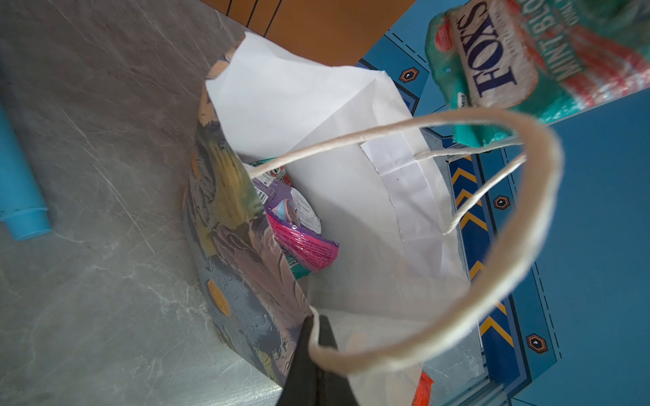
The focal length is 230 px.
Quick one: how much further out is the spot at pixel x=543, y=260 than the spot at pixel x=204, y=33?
Just about 0.291 m.
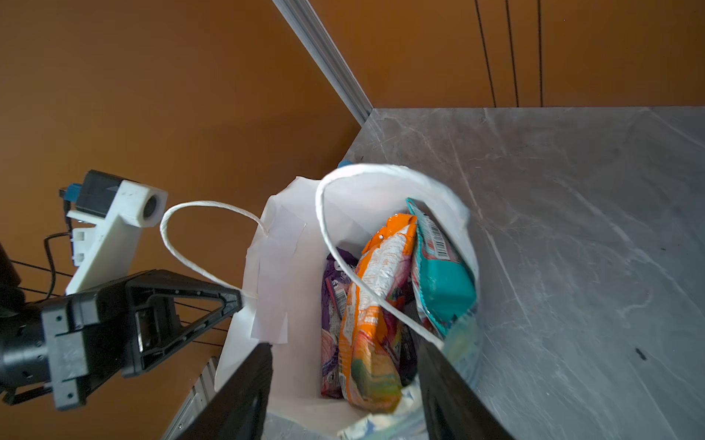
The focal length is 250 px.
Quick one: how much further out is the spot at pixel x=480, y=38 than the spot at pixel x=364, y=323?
Just about 0.190 m.
